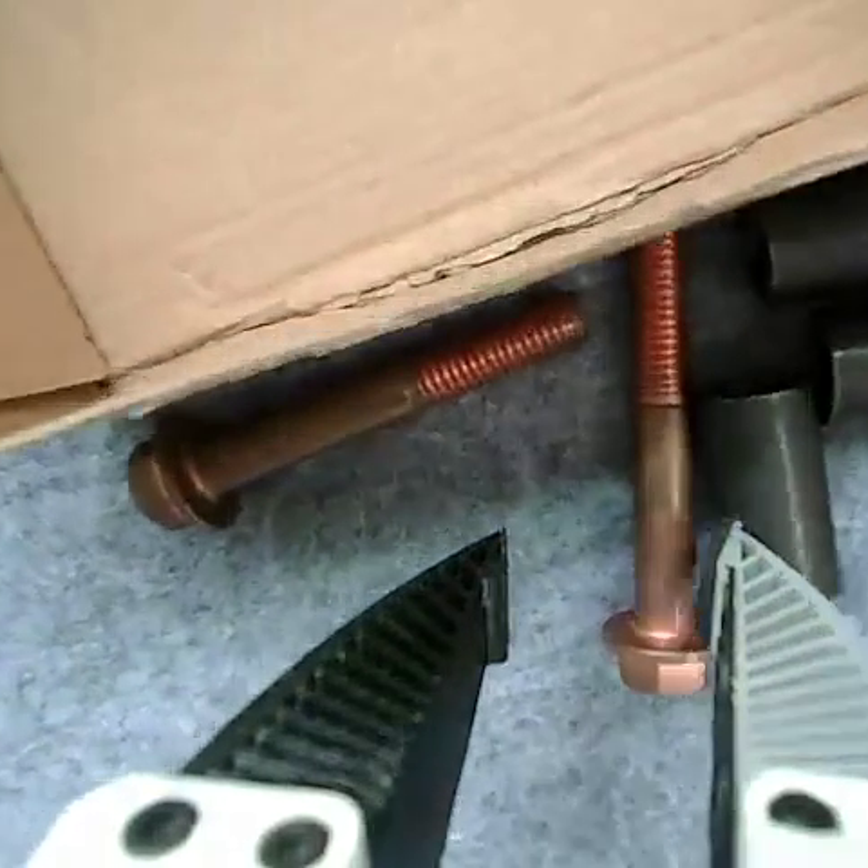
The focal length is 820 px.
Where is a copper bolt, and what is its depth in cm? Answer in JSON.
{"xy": [188, 478], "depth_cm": 11.8}
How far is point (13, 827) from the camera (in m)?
0.142
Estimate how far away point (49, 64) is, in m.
0.109
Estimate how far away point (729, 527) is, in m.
0.115
